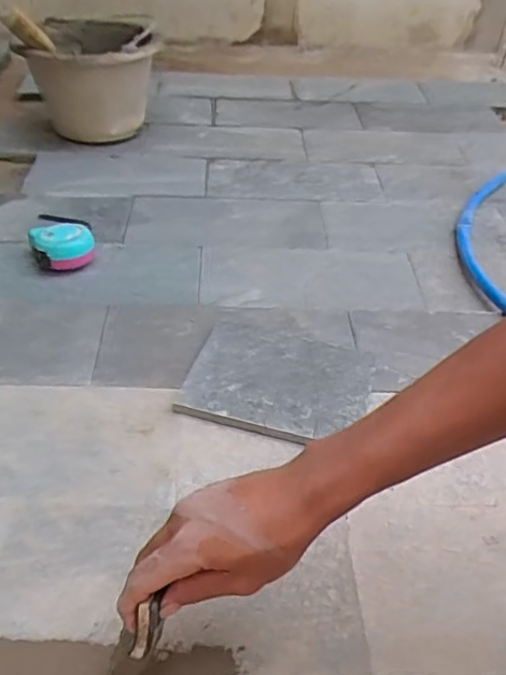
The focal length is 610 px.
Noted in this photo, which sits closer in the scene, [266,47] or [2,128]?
[2,128]

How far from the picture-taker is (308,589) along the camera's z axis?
488 mm

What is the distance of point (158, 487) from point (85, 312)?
0.288 metres

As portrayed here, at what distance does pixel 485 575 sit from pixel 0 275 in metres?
0.679

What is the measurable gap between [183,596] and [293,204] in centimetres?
73.8

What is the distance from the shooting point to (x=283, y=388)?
0.654 metres

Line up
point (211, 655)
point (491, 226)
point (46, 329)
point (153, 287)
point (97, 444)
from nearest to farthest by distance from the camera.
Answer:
1. point (211, 655)
2. point (97, 444)
3. point (46, 329)
4. point (153, 287)
5. point (491, 226)

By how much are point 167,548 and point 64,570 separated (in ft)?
0.603

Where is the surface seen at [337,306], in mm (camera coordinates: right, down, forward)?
(108, -39, 789)

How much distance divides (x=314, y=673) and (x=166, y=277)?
541mm

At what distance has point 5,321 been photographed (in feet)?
2.409

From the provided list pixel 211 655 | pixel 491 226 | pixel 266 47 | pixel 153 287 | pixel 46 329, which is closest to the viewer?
pixel 211 655

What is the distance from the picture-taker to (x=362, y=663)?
444 mm

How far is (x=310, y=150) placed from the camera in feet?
3.785

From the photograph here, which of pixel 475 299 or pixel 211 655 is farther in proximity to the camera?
pixel 475 299

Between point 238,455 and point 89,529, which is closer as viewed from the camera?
point 89,529

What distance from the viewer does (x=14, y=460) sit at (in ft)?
1.888

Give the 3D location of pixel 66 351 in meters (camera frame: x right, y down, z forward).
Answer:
(-0.212, 0.017, 0.697)

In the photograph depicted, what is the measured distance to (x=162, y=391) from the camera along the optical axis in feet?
2.153

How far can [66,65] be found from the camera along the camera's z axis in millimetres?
1030

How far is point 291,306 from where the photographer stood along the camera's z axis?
0.785 meters

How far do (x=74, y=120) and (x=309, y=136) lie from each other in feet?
1.412

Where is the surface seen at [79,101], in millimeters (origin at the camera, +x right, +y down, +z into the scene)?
(-300, -404, 1092)
